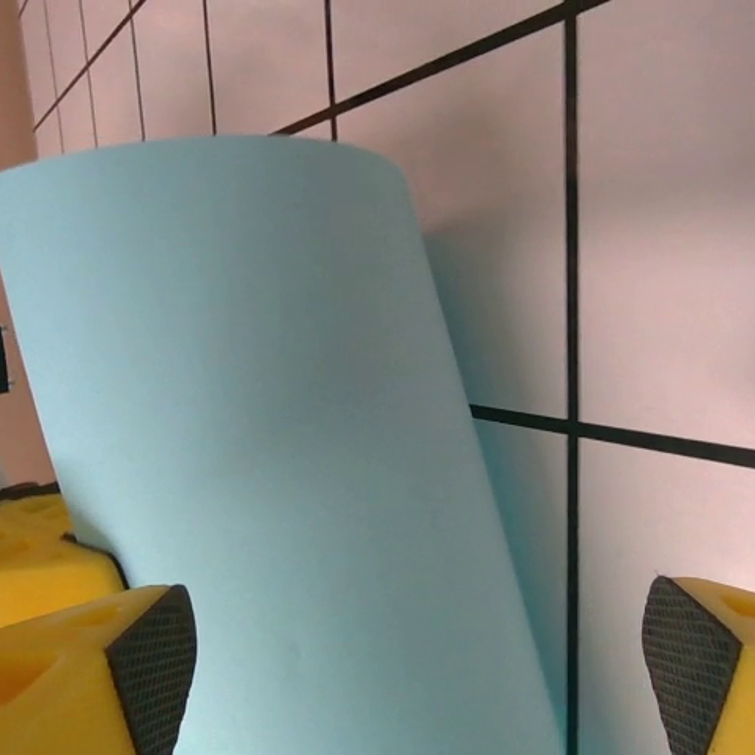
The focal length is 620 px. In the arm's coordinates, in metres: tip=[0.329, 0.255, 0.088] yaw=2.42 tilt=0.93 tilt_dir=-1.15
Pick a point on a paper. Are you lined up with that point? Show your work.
Paper: pixel (228, 323)
Spot straight below the gripper: (675, 505)
Error right in the picture ≈ -0.053 m
Error up in the picture ≈ 0.043 m
Picture right, in the arm's axes = (cos(yaw), sin(yaw)) = (cos(2.42), sin(2.42)) = (-0.751, 0.661)
Picture up, in the arm's axes = (-sin(yaw), cos(yaw)) = (-0.661, -0.751)
Move = error right * picture right + error up * picture up = -0.053 * (-0.751, 0.661) + 0.043 * (-0.661, -0.751) = (0.011, -0.067) m
New position = tip + move = (0.329, 0.255) + (0.011, -0.067) = (0.340, 0.188) m
Length of the move = sqrt(0.011^2 + (-0.067)^2) = 0.068 m
Lined up (within 0.02 m)? 0.068 >= 0.02, so no
